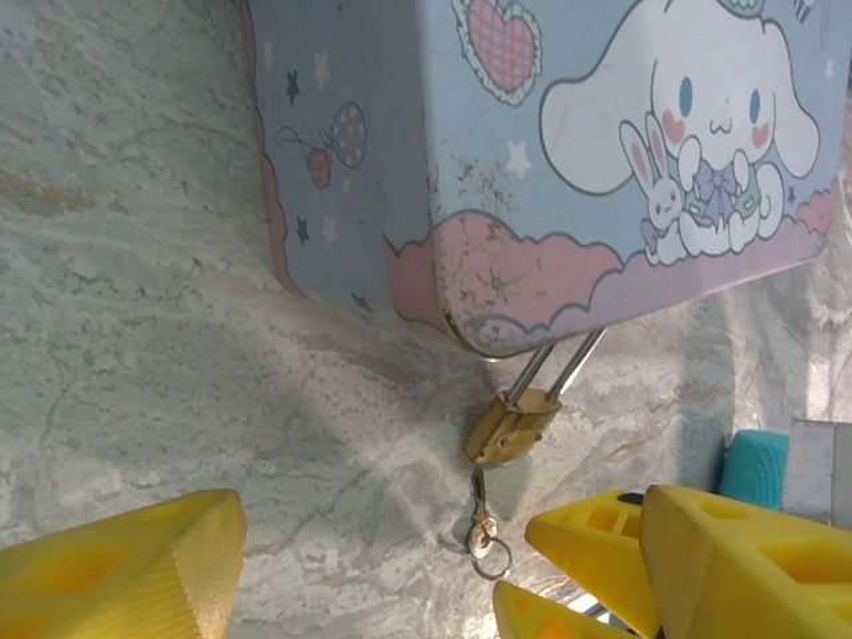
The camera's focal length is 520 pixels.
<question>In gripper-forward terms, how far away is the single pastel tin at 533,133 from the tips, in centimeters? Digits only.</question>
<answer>2.2</answer>
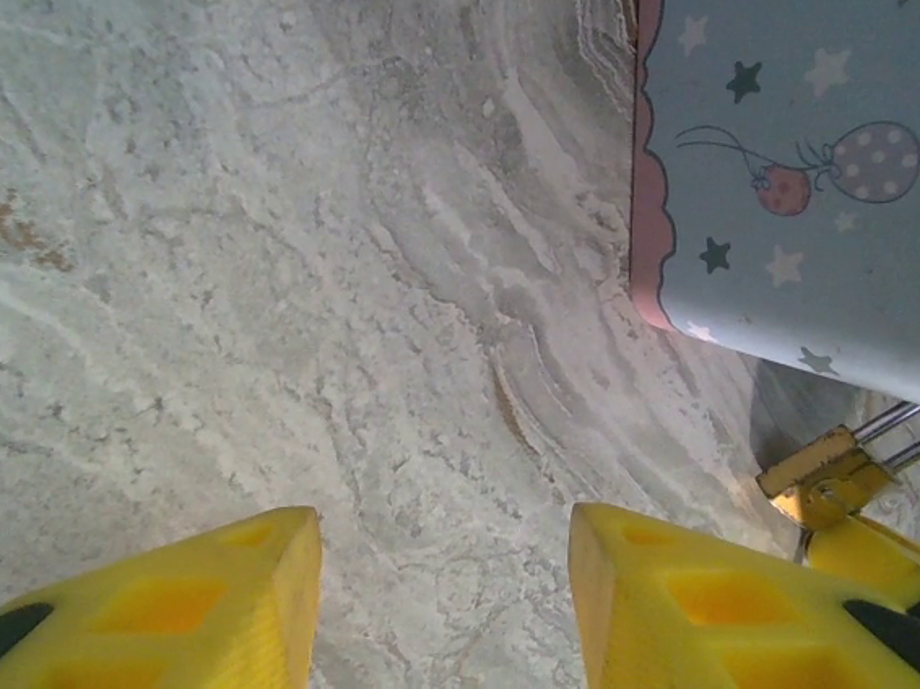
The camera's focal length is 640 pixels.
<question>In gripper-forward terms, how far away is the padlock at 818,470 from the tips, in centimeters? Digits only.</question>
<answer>5.6</answer>
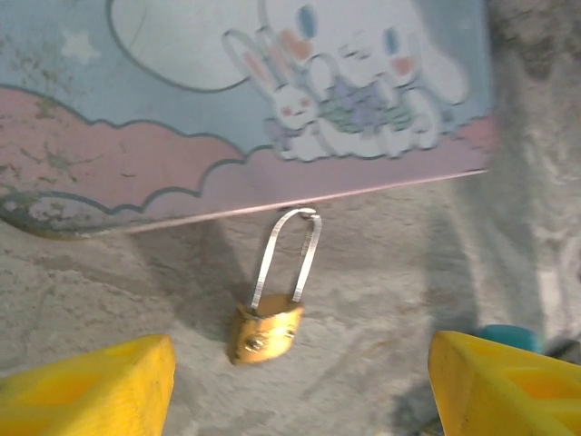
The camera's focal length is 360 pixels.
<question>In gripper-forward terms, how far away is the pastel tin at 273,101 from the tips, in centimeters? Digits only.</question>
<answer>2.0</answer>
